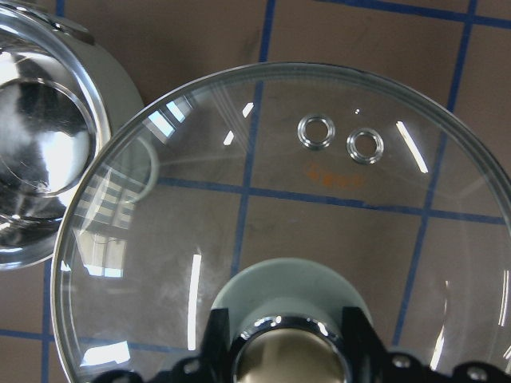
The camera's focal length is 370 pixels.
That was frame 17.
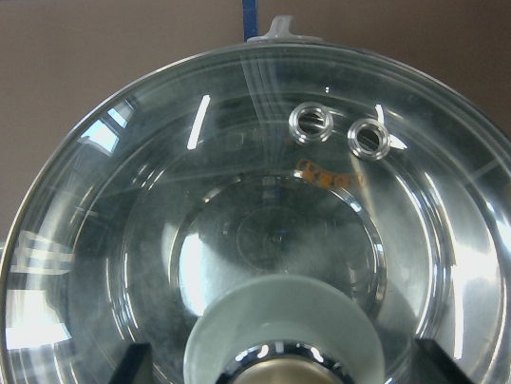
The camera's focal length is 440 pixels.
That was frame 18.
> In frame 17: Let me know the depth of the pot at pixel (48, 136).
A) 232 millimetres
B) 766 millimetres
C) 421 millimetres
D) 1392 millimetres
C
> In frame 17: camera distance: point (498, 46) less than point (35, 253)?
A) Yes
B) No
B
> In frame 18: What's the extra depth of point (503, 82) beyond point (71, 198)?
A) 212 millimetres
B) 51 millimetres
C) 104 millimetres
C
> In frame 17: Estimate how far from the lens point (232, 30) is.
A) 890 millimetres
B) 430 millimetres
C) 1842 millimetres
B
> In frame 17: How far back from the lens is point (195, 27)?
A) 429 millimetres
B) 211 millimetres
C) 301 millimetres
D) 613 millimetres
A
